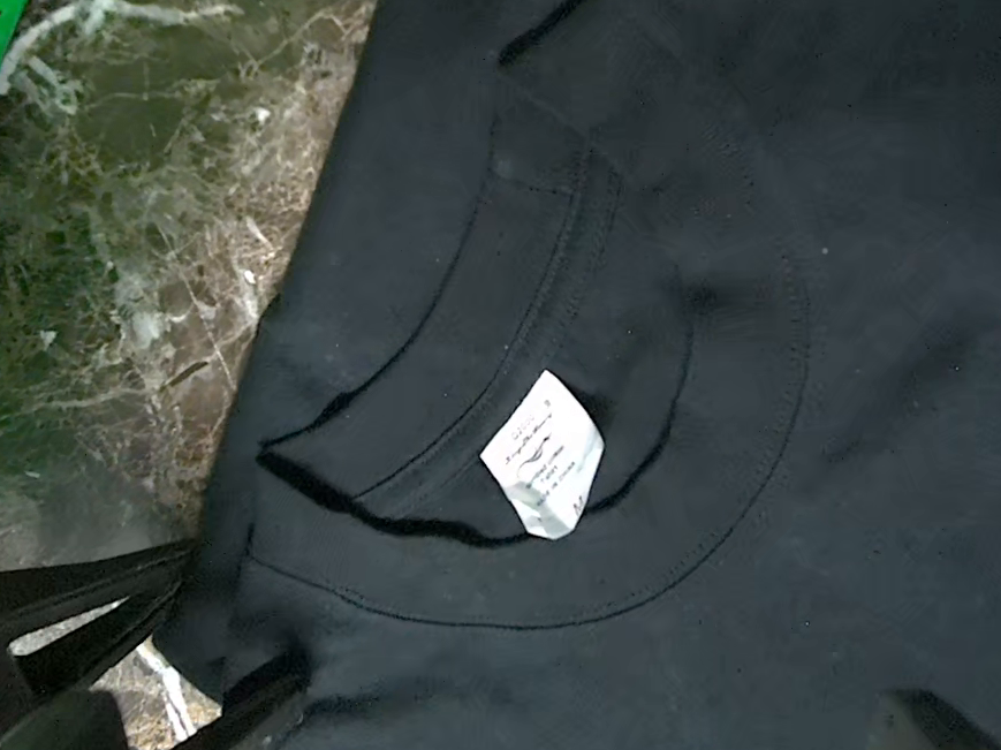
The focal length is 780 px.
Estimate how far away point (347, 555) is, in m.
0.223
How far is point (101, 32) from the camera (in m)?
0.229
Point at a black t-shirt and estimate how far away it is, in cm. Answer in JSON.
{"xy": [799, 152], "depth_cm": 16.9}
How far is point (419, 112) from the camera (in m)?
0.201
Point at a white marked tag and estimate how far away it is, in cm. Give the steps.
Position in the image: (546, 449)
Endpoints: (514, 508), (587, 412)
Size in pixels = sqrt((587 - 514)^2 + (508 - 412)^2) = 121 px
Real size ≈ 3.2 cm
Distance = focal length * real size / size in pixels = 780 * 3.2 / 121 = 20.6 cm
